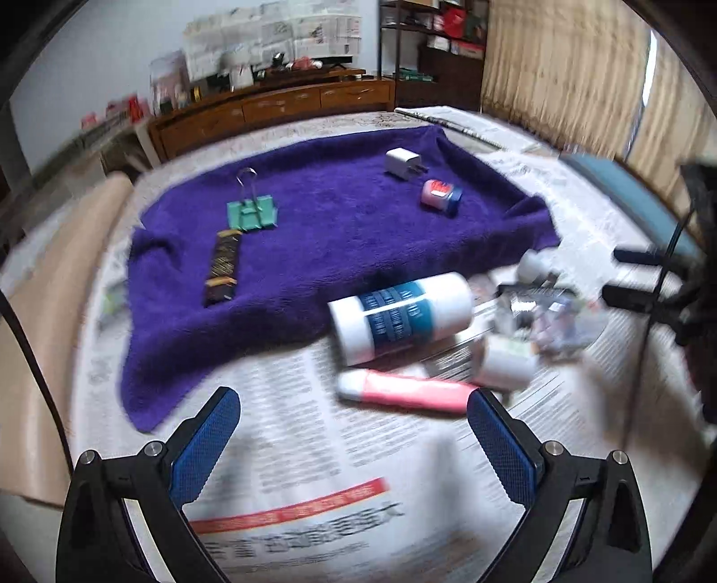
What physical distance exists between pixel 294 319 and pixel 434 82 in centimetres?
265.4

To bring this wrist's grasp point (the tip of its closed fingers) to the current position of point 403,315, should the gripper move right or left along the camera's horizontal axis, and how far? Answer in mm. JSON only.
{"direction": "right", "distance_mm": 24}

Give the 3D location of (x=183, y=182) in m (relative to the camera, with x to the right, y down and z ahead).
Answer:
(-0.185, -0.140, 0.232)

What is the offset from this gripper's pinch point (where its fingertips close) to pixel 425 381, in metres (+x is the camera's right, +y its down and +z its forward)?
(0.037, 0.001, 0.005)

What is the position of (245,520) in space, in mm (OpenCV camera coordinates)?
(-56, 106, 103)

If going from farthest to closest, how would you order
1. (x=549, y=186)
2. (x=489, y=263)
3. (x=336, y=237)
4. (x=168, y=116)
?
(x=168, y=116)
(x=549, y=186)
(x=336, y=237)
(x=489, y=263)

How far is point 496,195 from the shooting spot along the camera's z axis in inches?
9.31

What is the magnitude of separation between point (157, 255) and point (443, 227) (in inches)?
9.18

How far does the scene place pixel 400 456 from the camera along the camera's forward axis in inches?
4.91

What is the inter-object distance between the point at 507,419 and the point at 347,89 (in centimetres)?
221.8

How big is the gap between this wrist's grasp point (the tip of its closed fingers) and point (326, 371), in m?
0.027

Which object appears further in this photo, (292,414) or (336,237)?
(336,237)

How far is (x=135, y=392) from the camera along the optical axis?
0.403ft

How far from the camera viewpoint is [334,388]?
0.147 m

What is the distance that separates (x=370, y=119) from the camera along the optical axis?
1.391 ft

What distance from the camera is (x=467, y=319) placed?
143 millimetres

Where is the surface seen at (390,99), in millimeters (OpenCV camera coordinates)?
(280, -1682, 1692)

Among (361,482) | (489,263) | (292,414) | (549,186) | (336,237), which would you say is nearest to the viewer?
(361,482)

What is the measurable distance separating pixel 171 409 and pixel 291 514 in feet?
0.310

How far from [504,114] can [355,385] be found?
2.955 meters

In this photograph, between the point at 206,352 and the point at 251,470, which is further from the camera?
the point at 206,352

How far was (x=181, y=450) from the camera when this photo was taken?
0.063m

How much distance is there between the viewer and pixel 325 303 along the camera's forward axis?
0.485 feet

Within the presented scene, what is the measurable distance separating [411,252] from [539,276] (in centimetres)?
11.0

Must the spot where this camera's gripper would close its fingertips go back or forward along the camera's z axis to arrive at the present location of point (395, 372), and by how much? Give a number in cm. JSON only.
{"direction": "forward", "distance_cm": 2.1}

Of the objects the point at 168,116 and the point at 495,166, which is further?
the point at 168,116

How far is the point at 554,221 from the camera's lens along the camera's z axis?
0.244 m
